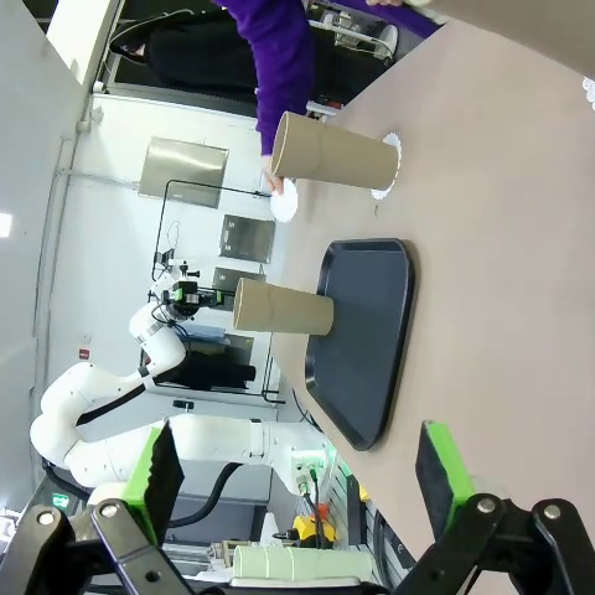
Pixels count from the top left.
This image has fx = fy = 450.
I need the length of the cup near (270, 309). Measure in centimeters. About 16.0cm
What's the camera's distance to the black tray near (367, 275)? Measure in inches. About 24.0in
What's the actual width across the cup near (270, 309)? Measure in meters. About 0.070m
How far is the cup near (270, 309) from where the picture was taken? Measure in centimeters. About 69.9cm
